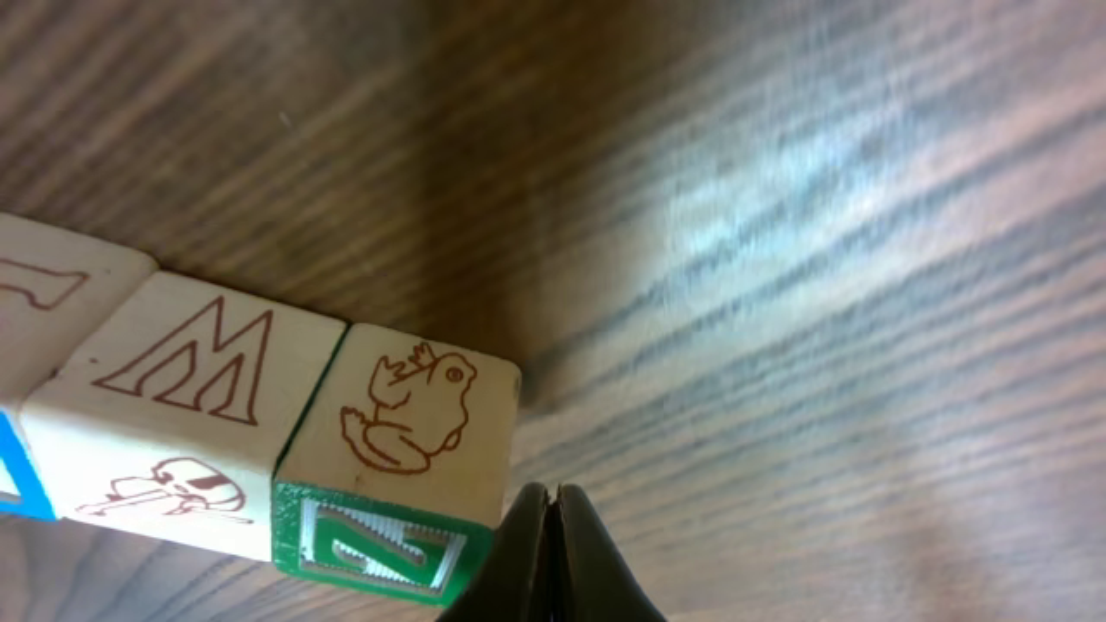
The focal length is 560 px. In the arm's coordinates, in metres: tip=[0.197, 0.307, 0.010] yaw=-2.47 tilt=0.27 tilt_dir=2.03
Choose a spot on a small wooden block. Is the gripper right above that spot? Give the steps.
Small wooden block: pixel (163, 417)
Spot straight below the gripper: (554, 424)
Offset right in the picture ≈ -0.052 m
Offset up in the picture ≈ 0.028 m
Picture right, in the arm's axes = (cos(yaw), sin(yaw)) = (cos(-2.47), sin(-2.47)) = (-0.783, -0.622)
Picture up, in the arm's axes = (-sin(yaw), cos(yaw)) = (0.622, -0.783)
Move = offset right × picture right + offset up × picture up = -0.052 × (-0.783, -0.622) + 0.028 × (0.622, -0.783) = (0.058, 0.010) m
Target = tip + move = (0.197, 0.307) + (0.058, 0.010) = (0.255, 0.317) m
Length of the move = √(0.058² + 0.010²) = 0.059 m
Lined up (within 0.02 m)? 0.059 ≥ 0.02, so no
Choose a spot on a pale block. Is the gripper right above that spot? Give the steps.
Pale block: pixel (71, 275)
Spot straight below the gripper: (554, 424)
Offset right in the picture ≈ -0.073 m
Offset up in the picture ≈ 0.037 m
Picture right, in the arm's axes = (cos(yaw), sin(yaw)) = (cos(-2.47), sin(-2.47)) = (-0.783, -0.622)
Picture up, in the arm's axes = (-sin(yaw), cos(yaw)) = (0.622, -0.783)
Move = offset right × picture right + offset up × picture up = -0.073 × (-0.783, -0.622) + 0.037 × (0.622, -0.783) = (0.080, 0.016) m
Target = tip + move = (0.197, 0.307) + (0.080, 0.016) = (0.277, 0.323) m
Length of the move = √(0.080² + 0.016²) = 0.082 m
Lined up (within 0.02 m)? 0.082 ≥ 0.02, so no
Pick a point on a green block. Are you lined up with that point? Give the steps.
Green block: pixel (358, 543)
Spot straight below the gripper: (554, 424)
Offset right in the picture ≈ -0.027 m
Offset up in the picture ≈ 0.008 m, ignoring height (the point only appears below the landing spot because of the viewpoint)
Picture right, in the arm's axes = (cos(yaw), sin(yaw)) = (cos(-2.47), sin(-2.47)) = (-0.783, -0.622)
Picture up, in the arm's axes = (-sin(yaw), cos(yaw)) = (0.622, -0.783)
Move = offset right × picture right + offset up × picture up = -0.027 × (-0.783, -0.622) + 0.008 × (0.622, -0.783) = (0.026, 0.011) m
Target = tip + move = (0.197, 0.307) + (0.026, 0.011) = (0.223, 0.318) m
Length of the move = √(0.026² + 0.011²) = 0.028 m
Lined up (within 0.02 m)? 0.028 ≥ 0.02, so no
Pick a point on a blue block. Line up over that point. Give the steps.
Blue block: pixel (31, 507)
Spot straight below the gripper: (554, 424)
Offset right in the picture ≈ -0.077 m
Offset up in the picture ≈ 0.010 m, ignoring height (the point only appears below the landing spot because of the viewpoint)
Picture right, in the arm's axes = (cos(yaw), sin(yaw)) = (cos(-2.47), sin(-2.47)) = (-0.783, -0.622)
Picture up, in the arm's axes = (-sin(yaw), cos(yaw)) = (0.622, -0.783)
Move = offset right × picture right + offset up × picture up = -0.077 × (-0.783, -0.622) + 0.010 × (0.622, -0.783) = (0.067, 0.040) m
Target = tip + move = (0.197, 0.307) + (0.067, 0.040) = (0.264, 0.347) m
Length of the move = √(0.067² + 0.040²) = 0.078 m
Lined up to begin with (within 0.02 m)? 0.078 ≥ 0.02, so no
